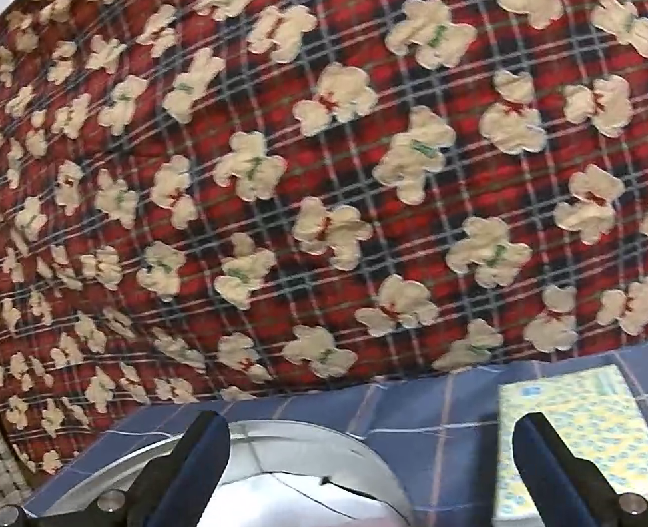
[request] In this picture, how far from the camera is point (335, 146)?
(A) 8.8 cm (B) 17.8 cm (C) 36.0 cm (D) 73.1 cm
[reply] (C)
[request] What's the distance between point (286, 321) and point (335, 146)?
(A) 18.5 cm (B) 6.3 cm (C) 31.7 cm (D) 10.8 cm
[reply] (A)
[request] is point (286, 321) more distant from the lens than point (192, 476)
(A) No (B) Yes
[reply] (B)
